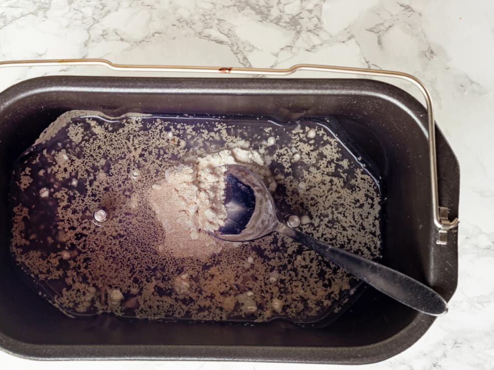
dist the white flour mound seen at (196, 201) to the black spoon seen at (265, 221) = 0.036m
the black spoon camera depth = 0.316m
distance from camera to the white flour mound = 0.320m
